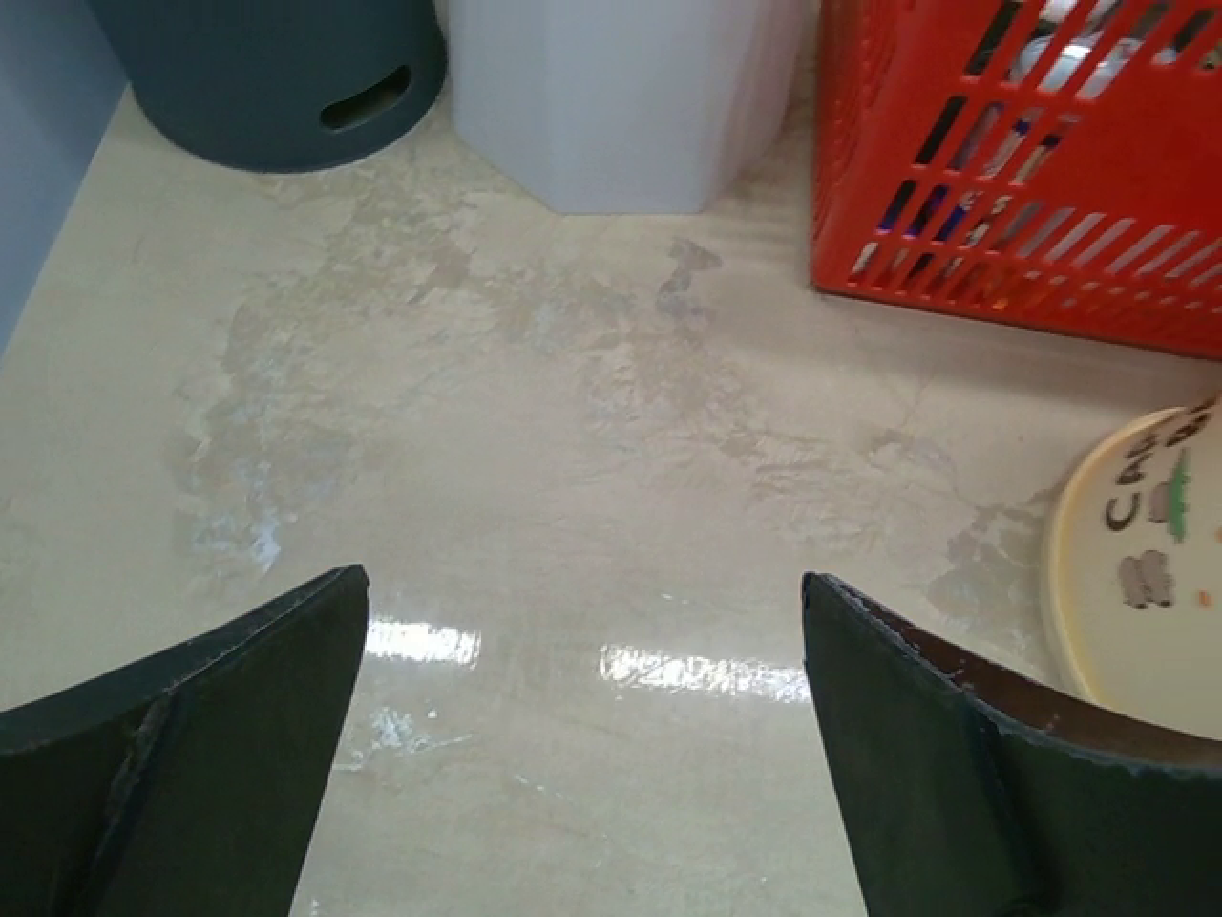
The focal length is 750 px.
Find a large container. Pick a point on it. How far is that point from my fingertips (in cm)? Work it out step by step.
Where the fingertips would meet: at (582, 588), depth: about 14.8 cm
Large container: at (625, 106), depth: about 37.6 cm
Forward = object depth - fingertip depth = 37.6 - 14.8 = 22.8 cm
Right of the fingertips: about 0.9 cm
Down from the fingertips: about -20.6 cm
Distance = sqrt(forward^2 + right^2 + down^2) = sqrt(22.8^2 + 0.9^2 + (-20.6)^2) = 30.7 cm
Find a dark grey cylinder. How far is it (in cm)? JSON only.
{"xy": [256, 85], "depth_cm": 38.5}
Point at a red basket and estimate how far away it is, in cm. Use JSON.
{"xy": [982, 195], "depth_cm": 33.5}
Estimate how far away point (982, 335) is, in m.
0.438
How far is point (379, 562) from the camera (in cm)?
35.4
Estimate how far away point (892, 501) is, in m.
0.393
